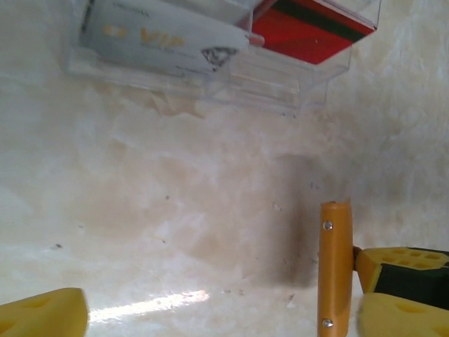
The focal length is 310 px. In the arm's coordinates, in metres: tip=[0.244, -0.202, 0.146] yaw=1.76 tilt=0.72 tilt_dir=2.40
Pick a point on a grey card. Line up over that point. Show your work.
Grey card: at (154, 35)
Going straight down, the gripper lands at: (106, 235)
Gap right in the image ~ 0.019 m
Gap up in the image ~ 0.120 m
Image right, in the arm's axes = (cos(yaw), sin(yaw)) = (cos(1.76), sin(1.76)) = (-0.188, 0.982)
Image up, in the arm's axes = (-sin(yaw), cos(yaw)) = (-0.982, -0.188)
Move = gap right * image right + gap up * image up = 0.019 * (-0.188, 0.982) + 0.120 * (-0.982, -0.188) = (-0.121, -0.004) m
Goal = tip + move = (0.244, -0.202) + (-0.121, -0.004) = (0.123, -0.206) m
Distance to move = sqrt((-0.121)**2 + (-0.004)**2) = 0.121 m
Lined up before the move (within 0.02 m)? 0.121 >= 0.02, so no
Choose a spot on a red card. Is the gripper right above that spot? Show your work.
Red card: at (312, 31)
Going straight down, the gripper lands at: (106, 235)
Gap right in the image ~ 0.124 m
Gap up in the image ~ 0.140 m
Image right, in the arm's axes = (cos(yaw), sin(yaw)) = (cos(1.76), sin(1.76)) = (-0.188, 0.982)
Image up, in the arm's axes = (-sin(yaw), cos(yaw)) = (-0.982, -0.188)
Move = gap right * image right + gap up * image up = 0.124 * (-0.188, 0.982) + 0.140 * (-0.982, -0.188) = (-0.161, 0.095) m
Goal = tip + move = (0.244, -0.202) + (-0.161, 0.095) = (0.083, -0.107) m
Distance to move = sqrt((-0.161)**2 + 0.095**2) = 0.187 m
Lined up (within 0.02 m)? 0.187 >= 0.02, so no
